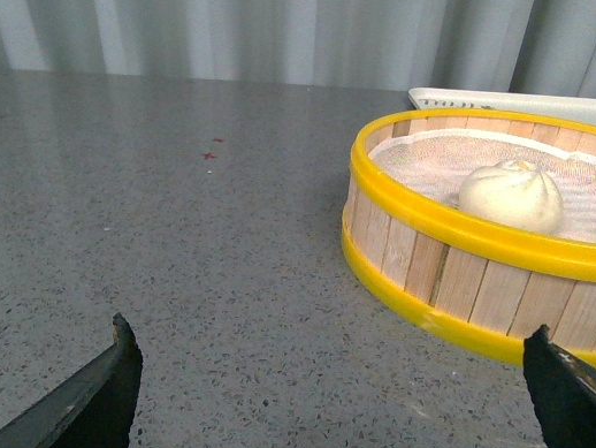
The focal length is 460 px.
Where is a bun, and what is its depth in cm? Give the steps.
Location: (511, 196)
Opposite edges: (464, 180), (563, 205)
Size in the image = √((563 - 464)² + (205 - 180)²) = 102 px
Actual size ≈ 5.6 cm
Distance from the camera = focal length × actual size / size in the image = 460 × 5.6 / 102 = 25.3 cm
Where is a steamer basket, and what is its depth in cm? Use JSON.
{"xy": [460, 278], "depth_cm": 21.1}
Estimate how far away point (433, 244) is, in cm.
21.4
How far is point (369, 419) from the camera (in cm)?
18.8
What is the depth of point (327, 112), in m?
0.59
